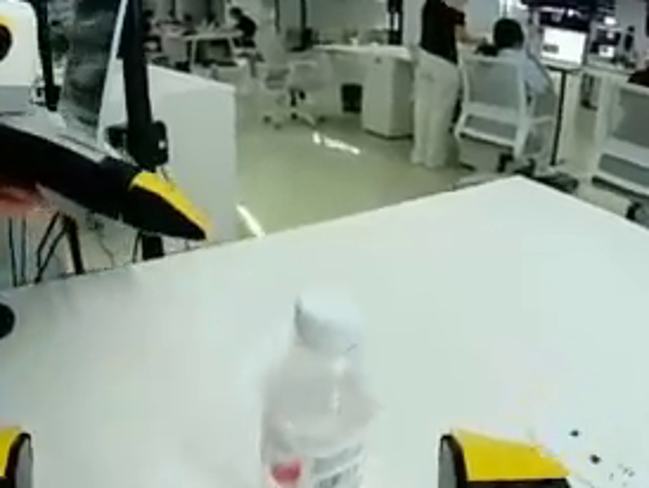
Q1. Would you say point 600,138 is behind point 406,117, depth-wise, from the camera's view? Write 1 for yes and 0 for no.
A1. 0

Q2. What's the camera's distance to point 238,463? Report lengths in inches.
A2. 13.4 inches

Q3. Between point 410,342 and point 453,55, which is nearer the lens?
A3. point 410,342

